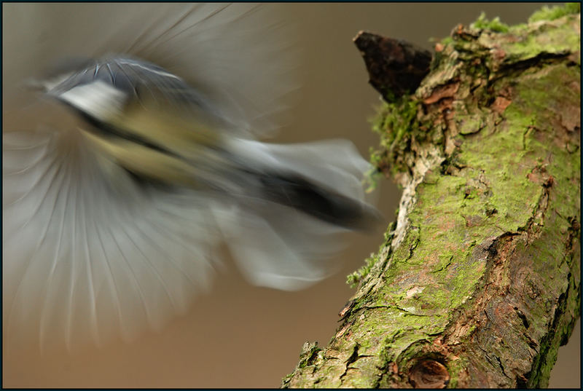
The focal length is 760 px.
How far is the knot in wood from me, looking through this camera? (Unit: metres)
0.283 m

How far is the point at x=95, y=146 from where the picture was taken? (Unit: metres)
0.398 m

What depth does the camera see the point at x=554, y=262 at? (Unit: metres)
0.340 m

How far into the scene is the point at x=369, y=333, counting from the camera? (Unit: metres)
0.299 m

Find the real distance, not the image one, between the point at x=425, y=284 and the knot in wood at x=429, y=375. (Unit: metres)
0.046 m

what is distance of the point at x=425, y=284 to the camera
(Unit: metres)
0.318 m

